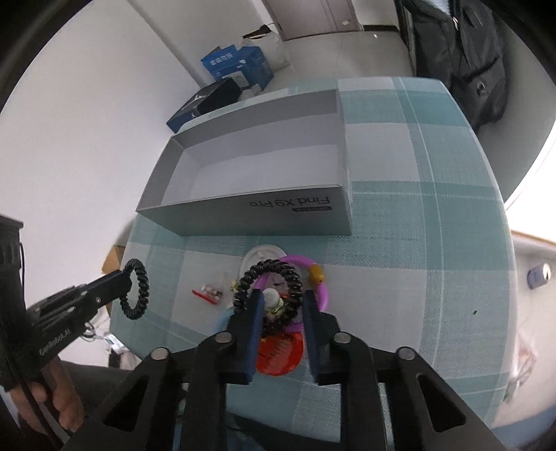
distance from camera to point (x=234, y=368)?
It's roughly 6.2 cm from the lens.
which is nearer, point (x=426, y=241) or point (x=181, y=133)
Should be point (x=426, y=241).
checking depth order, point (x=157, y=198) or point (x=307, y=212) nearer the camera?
Point (x=307, y=212) is the nearer one.
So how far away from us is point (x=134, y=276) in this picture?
22.9 cm.
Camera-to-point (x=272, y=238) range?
Point (x=272, y=238) sits about 17.5 cm away.
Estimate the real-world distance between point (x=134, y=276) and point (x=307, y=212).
Best guess: 24.1 cm.
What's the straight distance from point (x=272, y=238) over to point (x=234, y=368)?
approx 12.3 cm
